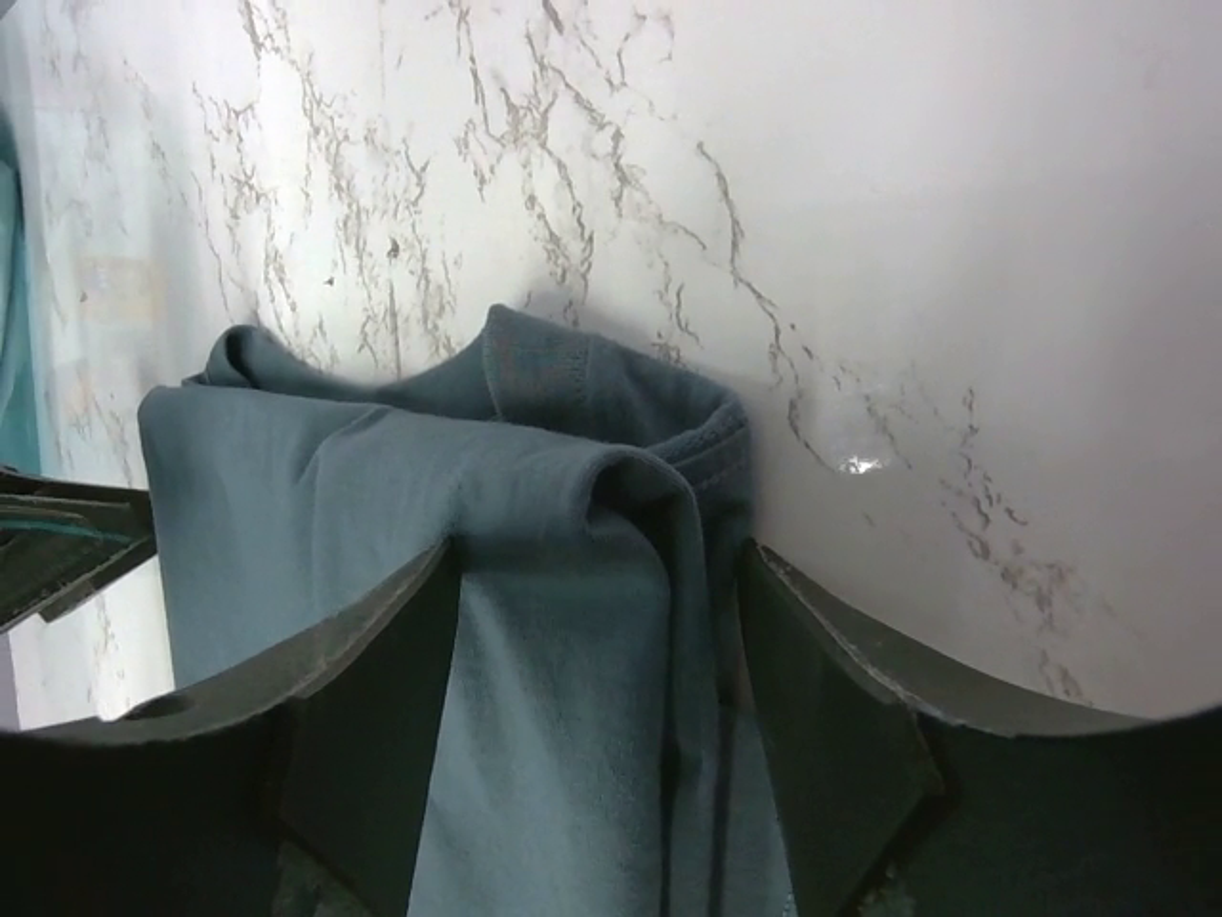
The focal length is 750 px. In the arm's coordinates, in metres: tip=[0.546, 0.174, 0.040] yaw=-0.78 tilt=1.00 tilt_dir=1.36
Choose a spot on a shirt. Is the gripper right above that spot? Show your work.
Shirt: at (382, 497)
Spot straight below the gripper: (597, 564)
Offset right in the image ≈ -0.059 m
Offset up in the image ≈ 0.010 m
Image right, in the arm's axes = (cos(yaw), sin(yaw)) = (cos(-0.78), sin(-0.78)) = (0.711, -0.703)
Image up, in the arm's axes = (-sin(yaw), cos(yaw)) = (0.703, 0.711)
Move = offset right × image right + offset up × image up = -0.059 × (0.711, -0.703) + 0.010 × (0.703, 0.711) = (-0.035, 0.049) m
Goal = tip + move = (0.546, 0.174) + (-0.035, 0.049) = (0.511, 0.223) m
Distance to move = √((-0.035)² + 0.049²) = 0.060 m
Lined up (within 0.02 m)? 0.060 ≥ 0.02, so no
